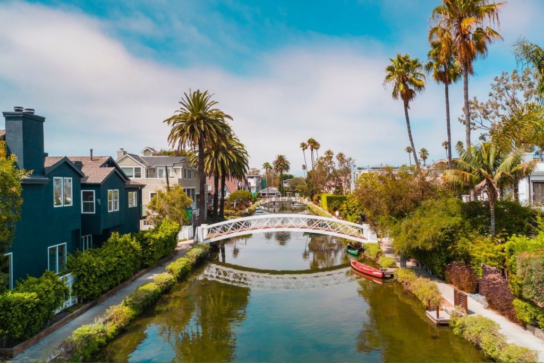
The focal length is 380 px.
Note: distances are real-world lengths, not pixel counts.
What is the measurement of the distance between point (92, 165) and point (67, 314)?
46.1ft

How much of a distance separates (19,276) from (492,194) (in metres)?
23.3

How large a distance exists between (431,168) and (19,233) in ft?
92.3

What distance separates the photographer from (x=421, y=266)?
27.2 metres

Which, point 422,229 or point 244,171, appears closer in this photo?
point 422,229

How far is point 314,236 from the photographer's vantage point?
52.8 m

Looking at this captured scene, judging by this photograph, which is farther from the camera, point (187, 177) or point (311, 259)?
point (187, 177)

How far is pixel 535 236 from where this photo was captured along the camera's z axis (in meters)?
19.0

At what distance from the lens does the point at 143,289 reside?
2028 centimetres

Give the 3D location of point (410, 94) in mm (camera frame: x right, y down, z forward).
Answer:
(13701, -8540, 37000)

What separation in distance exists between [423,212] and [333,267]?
10.8 meters

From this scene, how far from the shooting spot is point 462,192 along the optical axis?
71.5ft

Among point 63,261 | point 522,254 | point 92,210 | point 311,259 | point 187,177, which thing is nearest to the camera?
point 522,254

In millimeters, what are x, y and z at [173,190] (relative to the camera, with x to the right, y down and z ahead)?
(-9764, 900, 37375)

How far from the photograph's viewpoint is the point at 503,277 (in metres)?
17.8

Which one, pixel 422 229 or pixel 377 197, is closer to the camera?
pixel 422 229

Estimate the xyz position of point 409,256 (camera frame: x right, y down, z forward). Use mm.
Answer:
(10048, 5459, 27344)

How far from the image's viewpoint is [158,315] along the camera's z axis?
19.4 m

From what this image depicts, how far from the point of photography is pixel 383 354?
48.8 ft

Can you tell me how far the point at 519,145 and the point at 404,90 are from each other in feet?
65.4

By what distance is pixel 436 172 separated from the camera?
29812 mm

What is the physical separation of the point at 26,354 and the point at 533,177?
109ft

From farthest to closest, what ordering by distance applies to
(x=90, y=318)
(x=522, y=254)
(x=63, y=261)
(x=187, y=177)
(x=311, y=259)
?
(x=187, y=177) → (x=311, y=259) → (x=63, y=261) → (x=90, y=318) → (x=522, y=254)
